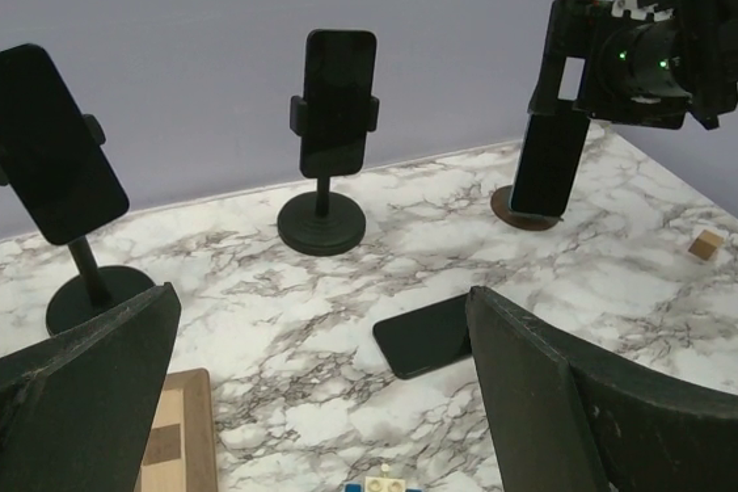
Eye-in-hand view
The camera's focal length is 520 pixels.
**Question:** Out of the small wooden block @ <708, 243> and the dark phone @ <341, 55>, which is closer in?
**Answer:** the dark phone

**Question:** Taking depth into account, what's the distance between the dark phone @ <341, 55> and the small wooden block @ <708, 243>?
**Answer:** 20.4 in

